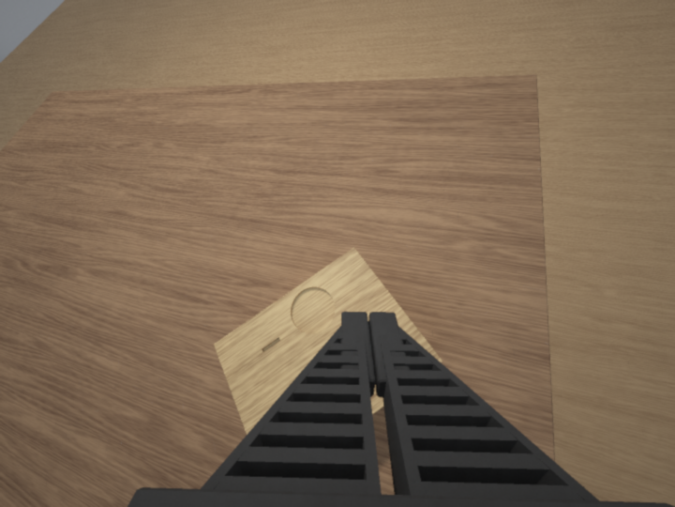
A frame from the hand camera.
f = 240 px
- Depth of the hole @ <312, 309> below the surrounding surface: 0.5cm
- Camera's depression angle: 65 degrees
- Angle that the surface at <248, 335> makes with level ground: 0 degrees
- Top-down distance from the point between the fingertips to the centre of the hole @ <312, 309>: 8.0cm
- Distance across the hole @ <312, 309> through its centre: 5.2cm
